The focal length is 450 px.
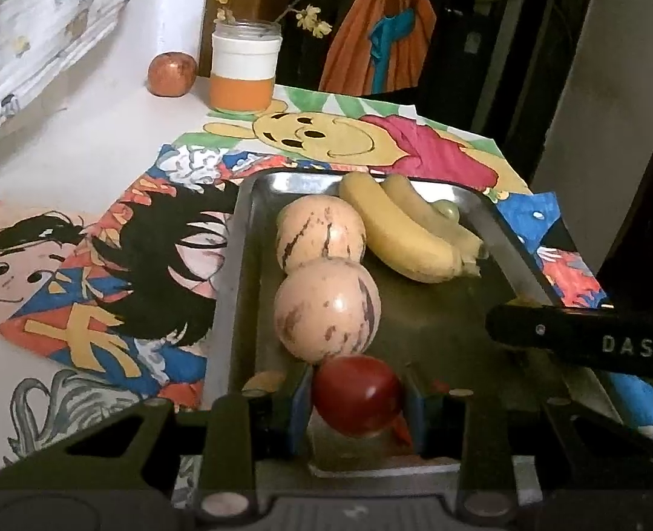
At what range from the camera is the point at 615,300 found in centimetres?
88.4

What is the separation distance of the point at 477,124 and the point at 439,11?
127.8cm

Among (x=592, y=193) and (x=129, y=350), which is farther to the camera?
(x=592, y=193)

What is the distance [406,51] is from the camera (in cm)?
115.9

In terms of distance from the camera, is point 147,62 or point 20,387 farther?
point 147,62

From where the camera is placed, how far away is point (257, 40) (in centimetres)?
45.3

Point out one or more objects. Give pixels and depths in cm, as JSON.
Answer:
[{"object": "jar", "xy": [244, 67], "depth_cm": 46.9}, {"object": "small red tomato", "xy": [357, 394], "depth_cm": 13.2}, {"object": "reddish fruit", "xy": [172, 73], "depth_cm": 50.5}, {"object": "bananas", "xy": [406, 234], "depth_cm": 26.8}]

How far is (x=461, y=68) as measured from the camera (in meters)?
1.794

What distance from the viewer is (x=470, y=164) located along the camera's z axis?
0.497 meters

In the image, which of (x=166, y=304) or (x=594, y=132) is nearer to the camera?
(x=166, y=304)

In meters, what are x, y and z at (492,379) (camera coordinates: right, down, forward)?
(0.086, 0.059, 0.216)

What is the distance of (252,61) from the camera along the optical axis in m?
0.466

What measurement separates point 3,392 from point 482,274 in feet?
0.932

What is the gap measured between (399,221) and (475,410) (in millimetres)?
196

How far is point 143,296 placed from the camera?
22.6cm

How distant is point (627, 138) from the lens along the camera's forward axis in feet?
3.282

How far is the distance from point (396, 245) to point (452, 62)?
69.05 inches

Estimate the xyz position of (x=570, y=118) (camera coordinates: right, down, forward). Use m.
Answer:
(0.860, -0.526, 1.361)
